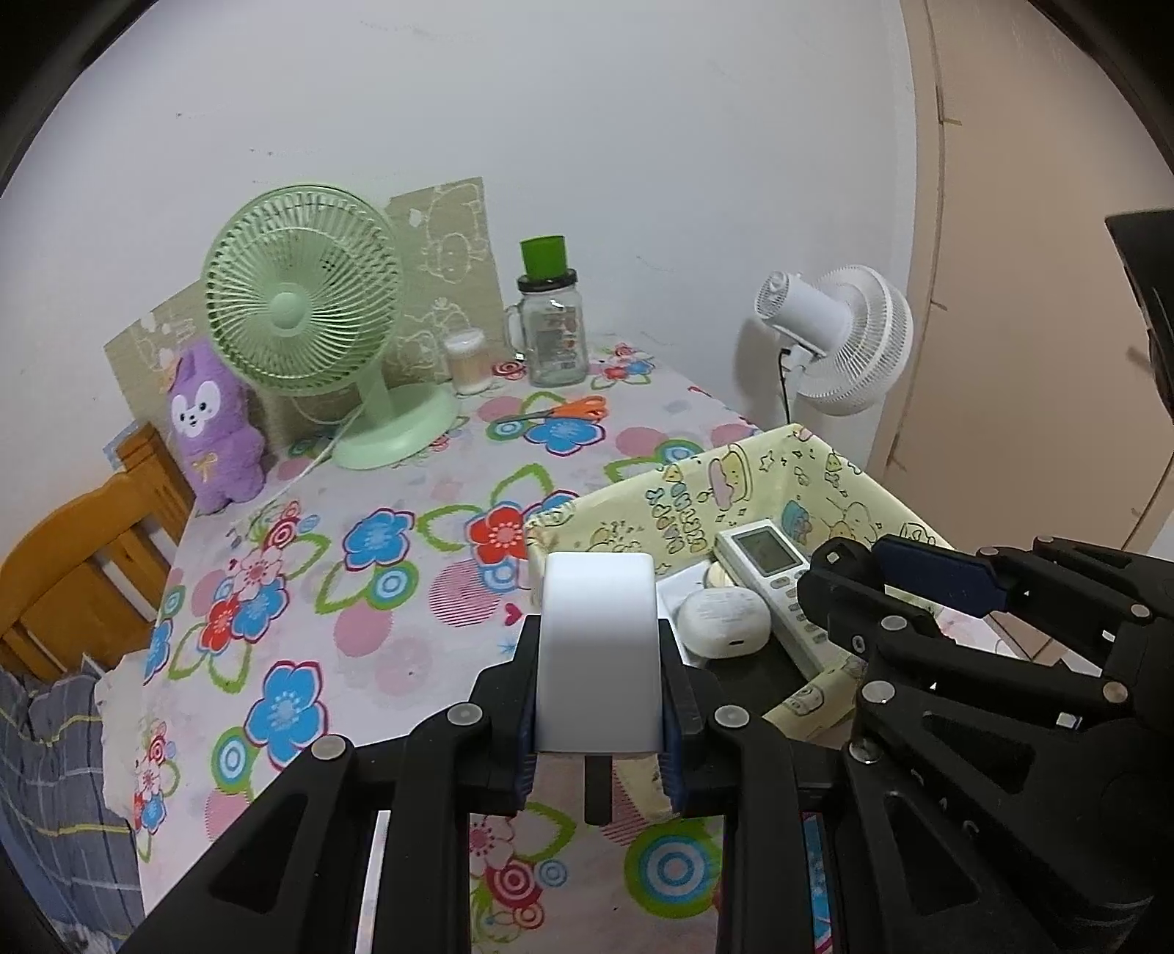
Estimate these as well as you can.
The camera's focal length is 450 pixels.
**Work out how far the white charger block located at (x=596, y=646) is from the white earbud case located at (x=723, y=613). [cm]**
Approximately 16.5 centimetres

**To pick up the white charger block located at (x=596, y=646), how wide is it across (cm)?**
Approximately 2.5 centimetres

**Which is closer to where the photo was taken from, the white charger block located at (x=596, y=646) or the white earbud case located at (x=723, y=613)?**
The white charger block

